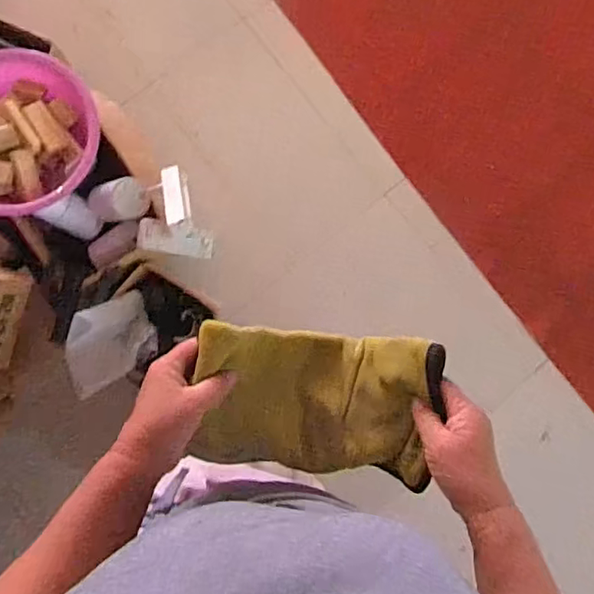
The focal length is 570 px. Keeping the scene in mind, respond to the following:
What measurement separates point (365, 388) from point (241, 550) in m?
0.286

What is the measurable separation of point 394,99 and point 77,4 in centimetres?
92.2

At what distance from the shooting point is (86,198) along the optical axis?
4.194ft

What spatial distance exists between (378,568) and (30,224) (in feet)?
3.849

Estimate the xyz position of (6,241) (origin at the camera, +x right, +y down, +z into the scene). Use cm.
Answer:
(-62.2, -12.0, 122.5)

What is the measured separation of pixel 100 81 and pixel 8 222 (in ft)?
1.667

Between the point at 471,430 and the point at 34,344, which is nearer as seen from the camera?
the point at 471,430

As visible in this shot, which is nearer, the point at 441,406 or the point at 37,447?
the point at 441,406

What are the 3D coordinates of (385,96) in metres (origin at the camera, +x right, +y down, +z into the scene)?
(0.269, -0.608, 1.735)

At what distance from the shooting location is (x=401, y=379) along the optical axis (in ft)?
1.720

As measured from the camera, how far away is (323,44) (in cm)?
186.8

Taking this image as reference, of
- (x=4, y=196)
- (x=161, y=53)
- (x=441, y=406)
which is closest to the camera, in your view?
(x=441, y=406)

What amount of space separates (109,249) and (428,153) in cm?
92.5

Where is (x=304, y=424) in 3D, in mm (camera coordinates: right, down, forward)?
(8, 126, 567)

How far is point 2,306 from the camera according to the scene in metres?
1.111

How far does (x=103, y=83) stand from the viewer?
150.2cm

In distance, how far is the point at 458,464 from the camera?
485 millimetres

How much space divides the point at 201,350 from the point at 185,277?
0.803 meters

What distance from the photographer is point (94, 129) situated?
1.196 meters

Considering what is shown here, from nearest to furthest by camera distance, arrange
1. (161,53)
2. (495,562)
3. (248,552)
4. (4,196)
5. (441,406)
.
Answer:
1. (248,552)
2. (495,562)
3. (441,406)
4. (4,196)
5. (161,53)

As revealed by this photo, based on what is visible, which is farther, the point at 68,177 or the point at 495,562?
the point at 68,177

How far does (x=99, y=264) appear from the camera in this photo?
4.200ft

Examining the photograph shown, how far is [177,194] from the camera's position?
3.858 ft
